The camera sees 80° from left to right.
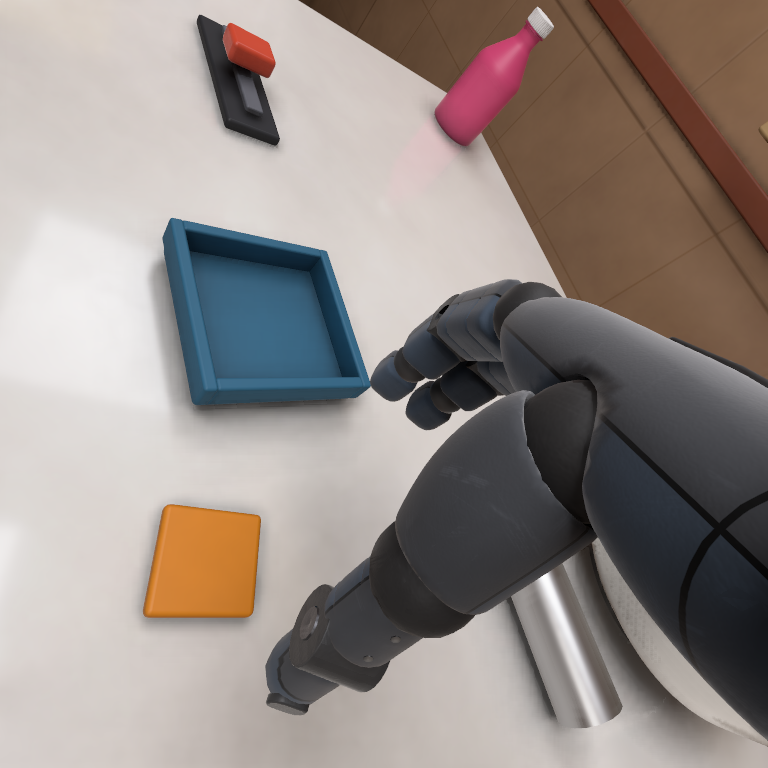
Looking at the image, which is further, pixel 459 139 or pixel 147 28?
pixel 459 139

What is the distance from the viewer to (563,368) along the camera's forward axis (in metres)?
0.078

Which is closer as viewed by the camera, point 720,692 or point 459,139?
point 720,692

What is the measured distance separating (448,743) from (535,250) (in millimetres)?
636

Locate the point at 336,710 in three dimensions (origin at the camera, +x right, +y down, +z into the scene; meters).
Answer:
(-0.024, 0.167, 0.235)

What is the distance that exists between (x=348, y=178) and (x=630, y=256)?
2.886ft

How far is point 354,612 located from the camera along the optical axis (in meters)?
0.092

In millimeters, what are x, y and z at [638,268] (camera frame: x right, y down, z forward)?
(596, -271, 1077)

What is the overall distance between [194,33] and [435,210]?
0.296 metres

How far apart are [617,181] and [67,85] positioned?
1151 millimetres

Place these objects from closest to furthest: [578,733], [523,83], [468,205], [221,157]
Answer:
[578,733] → [221,157] → [468,205] → [523,83]

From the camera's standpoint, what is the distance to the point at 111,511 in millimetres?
214

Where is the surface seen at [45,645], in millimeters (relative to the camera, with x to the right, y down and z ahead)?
(-133, 103, 181)

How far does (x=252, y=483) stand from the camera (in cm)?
26.2

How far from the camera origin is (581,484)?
0.217 ft

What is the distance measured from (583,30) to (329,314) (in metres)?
1.303

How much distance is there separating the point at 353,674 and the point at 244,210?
34.3 cm

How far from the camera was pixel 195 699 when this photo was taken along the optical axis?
202 mm

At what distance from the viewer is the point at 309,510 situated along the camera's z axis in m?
0.276

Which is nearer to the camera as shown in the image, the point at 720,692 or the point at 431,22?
the point at 720,692

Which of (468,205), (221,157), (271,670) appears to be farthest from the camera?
(468,205)

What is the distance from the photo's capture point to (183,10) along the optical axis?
1.414 ft

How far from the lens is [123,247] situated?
28.1 centimetres
